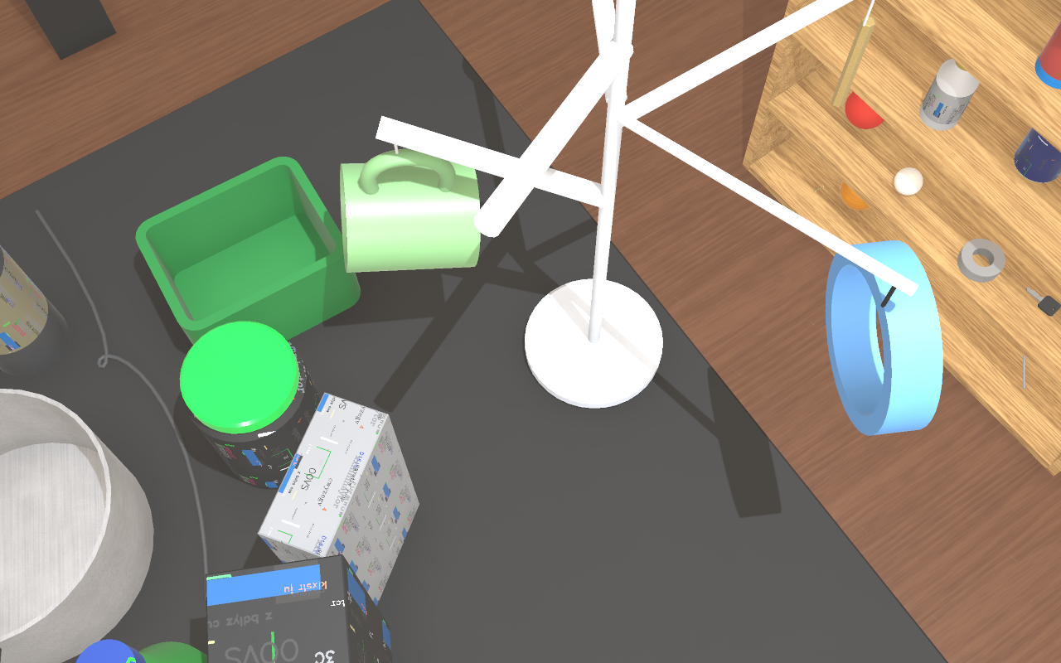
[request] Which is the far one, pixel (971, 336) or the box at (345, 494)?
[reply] pixel (971, 336)
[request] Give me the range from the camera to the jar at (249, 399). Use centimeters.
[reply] 71.6
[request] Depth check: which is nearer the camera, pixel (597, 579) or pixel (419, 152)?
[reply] pixel (419, 152)
